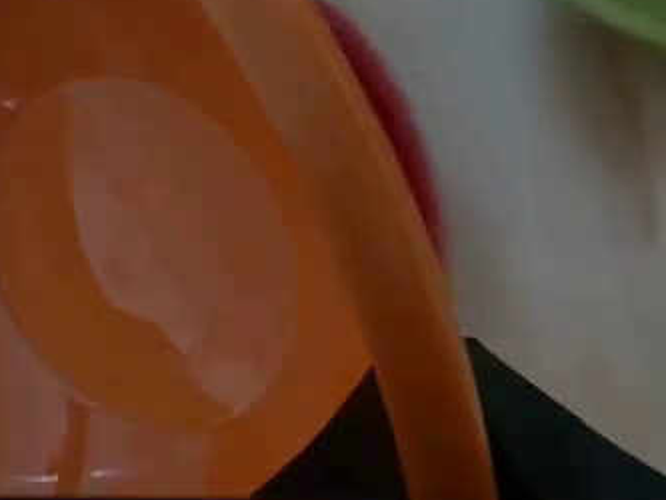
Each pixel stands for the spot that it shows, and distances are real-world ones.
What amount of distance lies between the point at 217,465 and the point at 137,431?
0.076 ft

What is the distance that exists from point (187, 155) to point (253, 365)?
51 mm

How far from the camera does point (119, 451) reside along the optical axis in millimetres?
162

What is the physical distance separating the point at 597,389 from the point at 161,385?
0.187m

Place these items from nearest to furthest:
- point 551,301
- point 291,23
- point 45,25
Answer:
point 291,23
point 45,25
point 551,301

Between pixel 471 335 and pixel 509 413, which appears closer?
pixel 509 413

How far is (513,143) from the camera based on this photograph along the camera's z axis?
299 mm

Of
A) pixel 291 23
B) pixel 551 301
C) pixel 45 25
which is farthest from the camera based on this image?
pixel 551 301

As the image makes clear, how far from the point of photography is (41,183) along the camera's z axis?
6.33 inches

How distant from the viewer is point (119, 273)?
0.527 feet

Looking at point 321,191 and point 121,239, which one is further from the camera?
point 121,239

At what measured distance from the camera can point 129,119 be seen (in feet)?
0.499

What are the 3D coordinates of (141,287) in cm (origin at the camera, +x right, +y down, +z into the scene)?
(-4.6, 0.9, 16.0)

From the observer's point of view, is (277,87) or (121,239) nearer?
(277,87)

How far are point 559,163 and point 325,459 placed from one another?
0.833ft

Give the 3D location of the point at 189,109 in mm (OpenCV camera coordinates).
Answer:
(-32, -32, 149)

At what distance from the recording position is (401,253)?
6.2cm

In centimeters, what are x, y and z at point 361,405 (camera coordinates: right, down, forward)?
(0.3, 1.9, 7.9)

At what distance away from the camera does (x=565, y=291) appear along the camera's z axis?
10.98 inches

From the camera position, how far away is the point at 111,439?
0.163 m

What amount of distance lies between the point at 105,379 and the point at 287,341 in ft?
0.161

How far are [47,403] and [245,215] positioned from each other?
7.1 centimetres

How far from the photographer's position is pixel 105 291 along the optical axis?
162 mm
